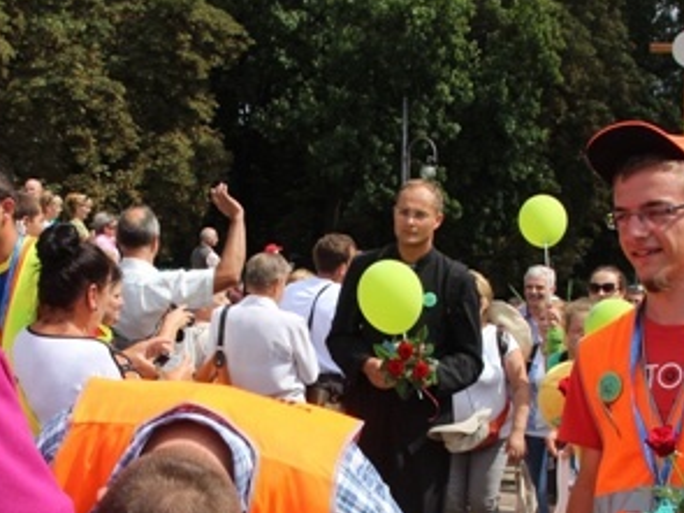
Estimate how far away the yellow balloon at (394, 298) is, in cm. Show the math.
Edges: (391, 259), (391, 336)
Real size ≈ 34.2 cm
Size in pixels = 336 - 259 = 77 px
Focal length ≈ 1260 px
Depth = focal length * real size / size in pixels = 1260 * 34.2 / 77 = 559.6 cm
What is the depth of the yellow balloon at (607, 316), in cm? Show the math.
Edges: (583, 334), (632, 303)
Real size ≈ 26.5 cm
Size in pixels = sqrt((632 - 583)^2 + (334 - 303)^2) = 58 px
Depth = focal length * real size / size in pixels = 1260 * 26.5 / 58 = 575.7 cm
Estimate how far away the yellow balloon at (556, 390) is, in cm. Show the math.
Edges: (565, 360), (550, 427)
Real size ≈ 30.2 cm
Size in pixels = sqrt((565 - 550)^2 + (427 - 360)^2) = 69 px
Depth = focal length * real size / size in pixels = 1260 * 30.2 / 69 = 551.5 cm
